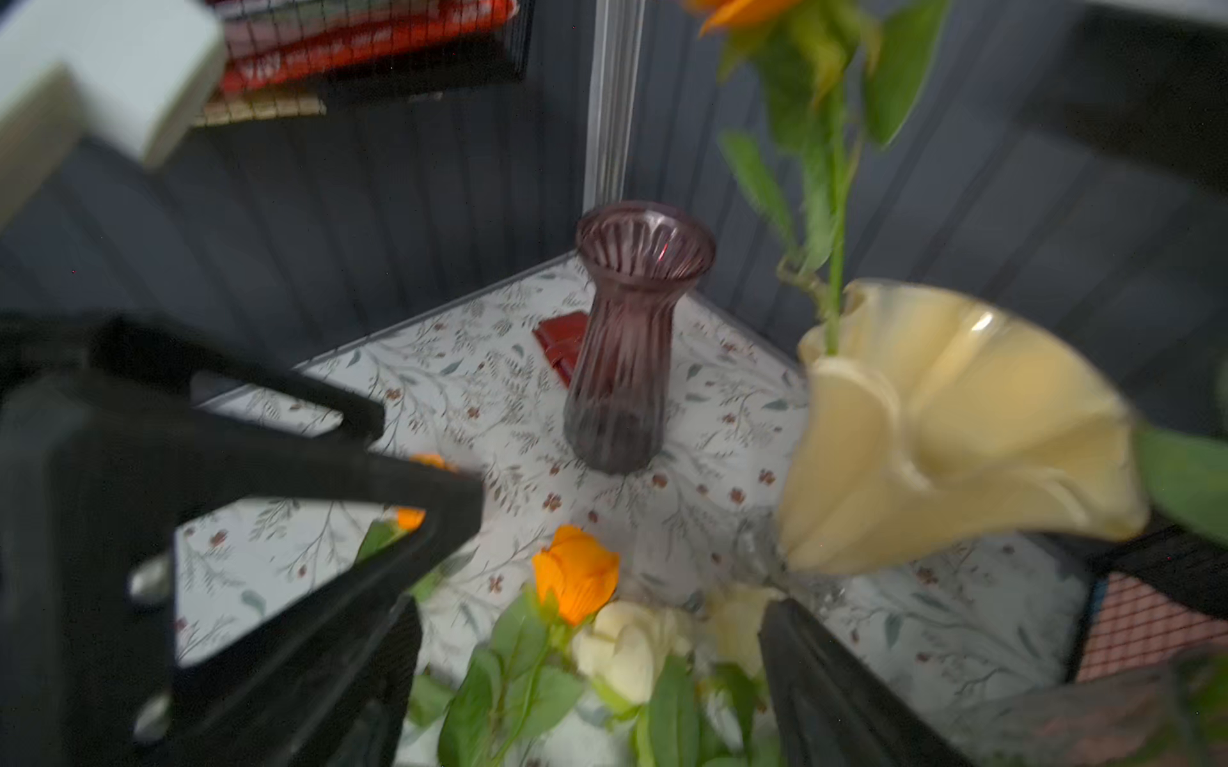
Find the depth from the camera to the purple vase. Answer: 0.322 m.
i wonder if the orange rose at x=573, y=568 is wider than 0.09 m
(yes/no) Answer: No.
